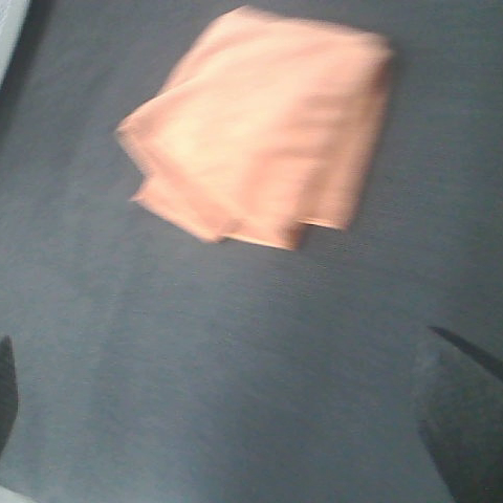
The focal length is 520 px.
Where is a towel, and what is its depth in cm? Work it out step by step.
Pixel: (252, 146)
Edge pixels: (141, 106), (370, 152)
Span in the image = sqrt((370 - 141)^2 + (152 - 106)^2) = 234 px
Actual span ≈ 18.3 cm
Distance = focal length * actual span / span in the image = 520 * 18.3 / 234 = 40.7 cm
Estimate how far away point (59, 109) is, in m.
0.485
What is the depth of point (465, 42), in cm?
36.1
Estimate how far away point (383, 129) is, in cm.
37.0
